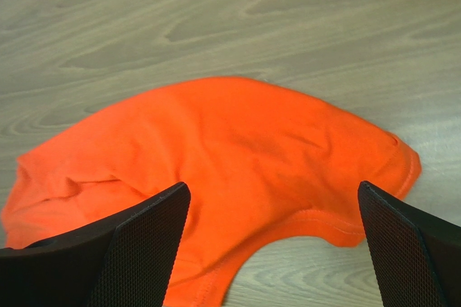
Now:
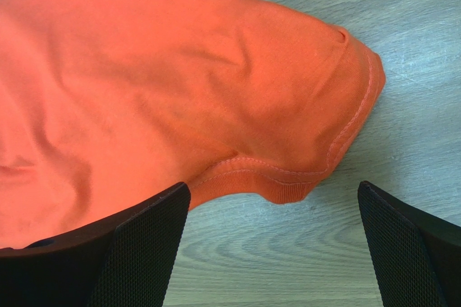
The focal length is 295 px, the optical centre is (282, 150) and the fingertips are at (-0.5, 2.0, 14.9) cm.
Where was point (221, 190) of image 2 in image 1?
[295, 231]
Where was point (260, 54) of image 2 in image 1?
[339, 144]
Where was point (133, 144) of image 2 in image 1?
[241, 190]
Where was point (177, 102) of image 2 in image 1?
[281, 167]
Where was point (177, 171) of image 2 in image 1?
[269, 213]
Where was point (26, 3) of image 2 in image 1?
[187, 90]
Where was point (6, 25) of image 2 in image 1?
[172, 102]
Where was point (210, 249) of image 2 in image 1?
[277, 277]
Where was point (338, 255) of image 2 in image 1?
[376, 295]
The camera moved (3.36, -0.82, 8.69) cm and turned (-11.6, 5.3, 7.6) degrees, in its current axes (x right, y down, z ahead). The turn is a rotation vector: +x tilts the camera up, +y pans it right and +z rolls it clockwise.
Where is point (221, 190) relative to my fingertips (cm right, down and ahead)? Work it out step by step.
Same point in image 1: (295, 231)
Lens distortion: small
With the camera's turn undone = (295, 231) rotated by (11.6, -5.3, -7.6) degrees = (274, 169)
Parallax in x = 274 - 221 = 53 px
Pixels from centre = 274 - 282 = -8 px
Depth = (focal length * move right - pixels from centre * move ahead) / parallax = (295 * 3.36 - (-8) * 8.69) / 53 = (991.2 - (-69.52)) / 53 = 1060.72 / 53 = 20.0 cm
Right of the camera = (x - centre x) * depth / focal length = (221 - 282) * 20.0 / 295 = -4.1 cm
Down from the camera = (y - centre y) * depth / focal length = (190 - 150) * 20.0 / 295 = 2.7 cm
From the fingertips = (right, down, depth) - fingertips = (-4.1, 2.7, 20.0) - (-0.5, 2.0, 14.9) = (-3.6, 0.7, 5.1) cm
If I closed now, would that point be between the fingertips? no
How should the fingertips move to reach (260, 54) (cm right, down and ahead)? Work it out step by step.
Same point in image 1: (339, 144)
Lens distortion: small
With the camera's turn undone = (339, 144) rotated by (11.6, -5.3, -7.6) degrees = (307, 78)
Parallax in x = 307 - 260 = 47 px
Pixels from centre = 307 - 282 = 25 px
Depth = (focal length * move right - pixels from centre * move ahead) / parallax = (295 * 3.36 - 25 * 8.69) / 47 = (991.2 - 217.25) / 47 = 773.95 / 47 = 16.5 cm
Right of the camera = (x - centre x) * depth / focal length = (260 - 282) * 16.5 / 295 = -1.2 cm
Down from the camera = (y - centre y) * depth / focal length = (54 - 150) * 16.5 / 295 = -5.4 cm
From the fingertips = (right, down, depth) - fingertips = (-1.2, -5.4, 16.5) - (-0.5, 2.0, 14.9) = (-0.7, -7.4, 1.6) cm
If I closed now, would that point be between the fingertips? no
